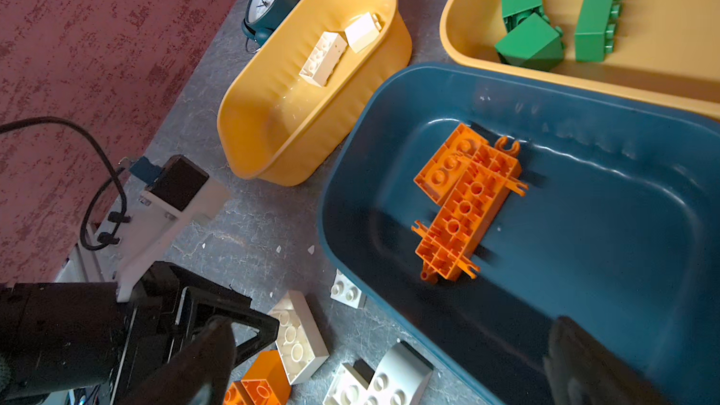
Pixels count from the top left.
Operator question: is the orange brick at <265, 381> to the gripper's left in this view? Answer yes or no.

Yes

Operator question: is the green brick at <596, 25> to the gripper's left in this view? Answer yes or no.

No

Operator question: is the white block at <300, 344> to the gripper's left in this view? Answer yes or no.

Yes

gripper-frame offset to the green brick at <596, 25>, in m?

Right: 0.149 meters; up: 0.065 meters; forward: 0.182 meters

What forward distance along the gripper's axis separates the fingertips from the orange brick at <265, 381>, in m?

Approx. 0.100 meters

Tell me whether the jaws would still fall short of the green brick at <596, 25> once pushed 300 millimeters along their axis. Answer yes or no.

No

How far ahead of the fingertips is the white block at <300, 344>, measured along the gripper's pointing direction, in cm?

Approx. 11.7 centimeters

